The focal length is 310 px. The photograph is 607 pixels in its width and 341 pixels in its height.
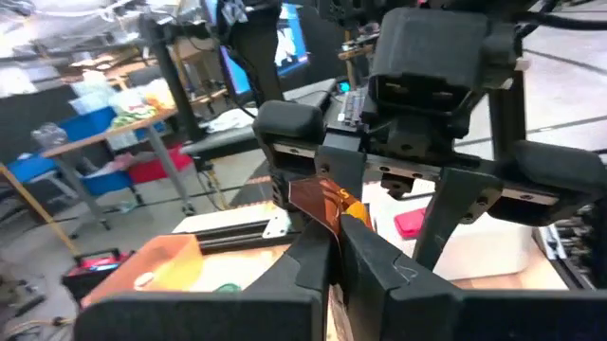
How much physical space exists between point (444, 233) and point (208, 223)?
729mm

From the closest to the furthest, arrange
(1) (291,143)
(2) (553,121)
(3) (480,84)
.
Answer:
(3) (480,84) < (1) (291,143) < (2) (553,121)

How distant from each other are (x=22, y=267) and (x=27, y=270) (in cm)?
16.9

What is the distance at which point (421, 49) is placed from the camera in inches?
5.37

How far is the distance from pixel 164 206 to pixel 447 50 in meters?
4.109

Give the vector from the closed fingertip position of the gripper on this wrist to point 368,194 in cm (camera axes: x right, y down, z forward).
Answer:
(12.6, 2.7, 56.3)

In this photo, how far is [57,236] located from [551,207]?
16.857 ft

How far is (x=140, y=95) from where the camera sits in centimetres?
307.6

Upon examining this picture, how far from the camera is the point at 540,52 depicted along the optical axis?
403.4 cm

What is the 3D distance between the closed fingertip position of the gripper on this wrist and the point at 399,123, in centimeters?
9.0

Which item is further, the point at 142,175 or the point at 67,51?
the point at 67,51

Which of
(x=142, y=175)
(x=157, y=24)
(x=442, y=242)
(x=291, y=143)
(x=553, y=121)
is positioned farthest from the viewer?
(x=142, y=175)

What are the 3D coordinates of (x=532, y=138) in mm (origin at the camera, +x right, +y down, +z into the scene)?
(1745, -269, 2347)

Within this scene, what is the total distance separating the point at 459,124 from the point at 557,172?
0.167ft

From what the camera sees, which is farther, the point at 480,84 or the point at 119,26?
the point at 119,26

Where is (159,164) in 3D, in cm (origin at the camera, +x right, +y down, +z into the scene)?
(-156.4, -9.8, 326.8)

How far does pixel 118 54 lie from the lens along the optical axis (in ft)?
14.591

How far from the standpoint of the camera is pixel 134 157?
11.468 feet

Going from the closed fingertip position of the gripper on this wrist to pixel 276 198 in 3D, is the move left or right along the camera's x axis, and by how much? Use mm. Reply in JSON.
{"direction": "left", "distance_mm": 65}

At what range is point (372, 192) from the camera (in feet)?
2.220

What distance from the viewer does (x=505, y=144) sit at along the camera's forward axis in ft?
1.513

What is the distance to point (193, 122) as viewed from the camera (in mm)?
1068

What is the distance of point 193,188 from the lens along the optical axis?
367.6 cm

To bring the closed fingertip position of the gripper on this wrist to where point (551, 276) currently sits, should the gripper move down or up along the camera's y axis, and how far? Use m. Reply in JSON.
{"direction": "down", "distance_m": 0.109}

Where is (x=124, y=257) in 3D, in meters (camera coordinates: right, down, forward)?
(-1.113, 0.513, 1.869)

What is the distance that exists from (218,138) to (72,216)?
458.3 cm
